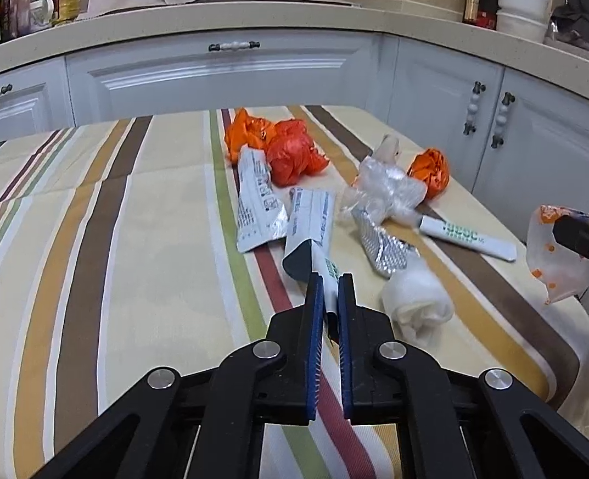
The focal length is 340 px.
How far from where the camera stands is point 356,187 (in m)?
0.28

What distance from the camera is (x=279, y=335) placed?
3.69 inches

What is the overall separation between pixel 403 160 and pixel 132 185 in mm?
305

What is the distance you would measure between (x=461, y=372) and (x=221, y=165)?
0.30 meters

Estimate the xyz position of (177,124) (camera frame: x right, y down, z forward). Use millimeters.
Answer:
(-176, -163, 460)

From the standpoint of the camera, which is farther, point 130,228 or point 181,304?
point 130,228

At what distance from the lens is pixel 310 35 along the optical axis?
0.71 metres

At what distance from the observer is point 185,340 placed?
18.7cm

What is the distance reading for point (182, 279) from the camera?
22.5 cm

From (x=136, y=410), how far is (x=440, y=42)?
0.79 meters

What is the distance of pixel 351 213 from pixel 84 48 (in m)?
0.67

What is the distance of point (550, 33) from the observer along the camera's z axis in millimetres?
708

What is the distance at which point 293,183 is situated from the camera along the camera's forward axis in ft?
1.06

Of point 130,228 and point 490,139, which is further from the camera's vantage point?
point 490,139

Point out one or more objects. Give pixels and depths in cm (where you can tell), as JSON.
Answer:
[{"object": "table", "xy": [55, 230], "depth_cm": 25.6}, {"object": "carton", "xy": [309, 230]}]

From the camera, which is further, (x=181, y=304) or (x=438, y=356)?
(x=181, y=304)

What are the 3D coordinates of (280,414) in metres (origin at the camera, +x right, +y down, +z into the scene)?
(-0.004, 0.040, 0.070)

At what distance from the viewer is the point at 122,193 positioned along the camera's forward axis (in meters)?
0.31
